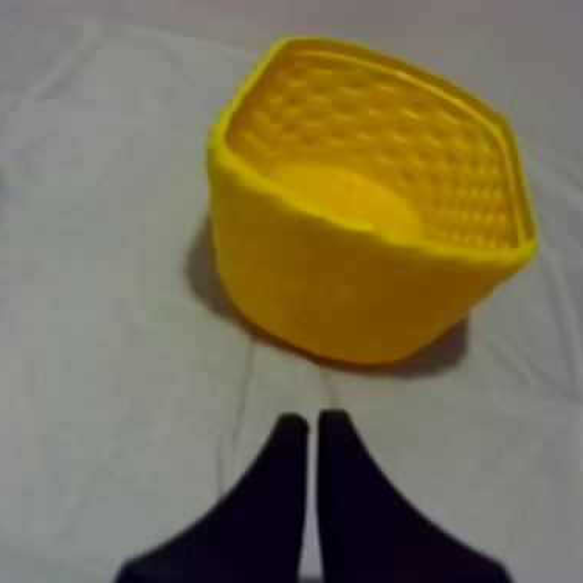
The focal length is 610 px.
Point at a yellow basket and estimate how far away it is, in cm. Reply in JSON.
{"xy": [411, 258], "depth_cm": 26.7}
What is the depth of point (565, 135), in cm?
64.5
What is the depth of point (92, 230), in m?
0.359
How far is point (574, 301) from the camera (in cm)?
45.9
